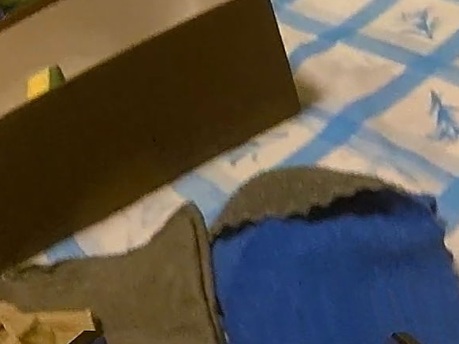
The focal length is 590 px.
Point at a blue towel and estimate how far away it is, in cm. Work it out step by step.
Pixel: (315, 290)
Edges: (226, 341), (458, 277)
Size in the image = sqrt((458 - 226)**2 + (341 - 277)**2) = 241 px
Actual size ~ 12.9 cm
Depth = focal length * actual size / size in the image = 590 * 12.9 / 241 = 31.6 cm
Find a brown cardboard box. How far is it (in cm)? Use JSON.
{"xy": [166, 46], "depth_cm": 40.4}
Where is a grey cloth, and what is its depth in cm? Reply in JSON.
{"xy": [153, 301], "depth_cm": 35.5}
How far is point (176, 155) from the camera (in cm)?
45.6
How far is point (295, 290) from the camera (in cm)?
31.4
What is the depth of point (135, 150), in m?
0.438
